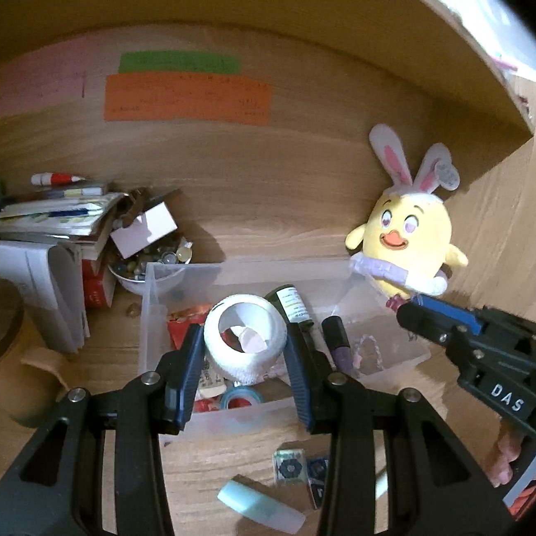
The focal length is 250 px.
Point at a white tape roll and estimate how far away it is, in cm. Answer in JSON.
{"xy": [250, 311], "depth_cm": 12.3}
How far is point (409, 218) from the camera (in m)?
0.305
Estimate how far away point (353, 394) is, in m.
0.066
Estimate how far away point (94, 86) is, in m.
0.207
